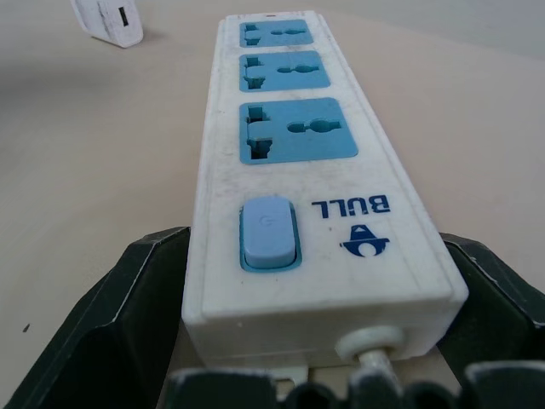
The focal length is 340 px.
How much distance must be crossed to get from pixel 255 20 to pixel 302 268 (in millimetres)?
143

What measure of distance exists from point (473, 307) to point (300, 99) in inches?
3.15

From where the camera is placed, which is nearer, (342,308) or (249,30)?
(342,308)

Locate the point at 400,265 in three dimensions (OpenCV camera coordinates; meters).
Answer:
(0.027, 0.013, 0.069)

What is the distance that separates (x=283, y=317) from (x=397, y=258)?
0.087 feet

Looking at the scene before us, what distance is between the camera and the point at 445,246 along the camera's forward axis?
0.071 meters

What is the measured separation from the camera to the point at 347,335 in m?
0.069

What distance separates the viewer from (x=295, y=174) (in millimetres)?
86

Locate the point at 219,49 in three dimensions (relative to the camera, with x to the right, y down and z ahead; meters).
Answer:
(-0.021, -0.066, 0.144)

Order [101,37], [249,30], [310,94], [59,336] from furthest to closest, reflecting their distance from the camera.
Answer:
[101,37]
[249,30]
[310,94]
[59,336]

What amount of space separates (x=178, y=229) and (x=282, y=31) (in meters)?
0.113

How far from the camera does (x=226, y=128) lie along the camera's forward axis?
0.337 ft

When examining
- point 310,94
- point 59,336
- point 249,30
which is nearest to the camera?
point 59,336

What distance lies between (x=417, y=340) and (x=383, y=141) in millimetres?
53

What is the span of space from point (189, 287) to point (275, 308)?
17 millimetres

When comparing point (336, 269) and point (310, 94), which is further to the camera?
point (310, 94)

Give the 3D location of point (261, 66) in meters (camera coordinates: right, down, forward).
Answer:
(-0.002, -0.053, 0.130)

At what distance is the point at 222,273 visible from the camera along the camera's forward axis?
0.068m

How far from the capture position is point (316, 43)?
0.147 m

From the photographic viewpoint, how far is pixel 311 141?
0.096 meters

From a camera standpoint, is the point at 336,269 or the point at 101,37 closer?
the point at 336,269

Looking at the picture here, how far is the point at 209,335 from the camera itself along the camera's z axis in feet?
0.215

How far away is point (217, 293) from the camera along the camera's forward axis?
0.065 metres
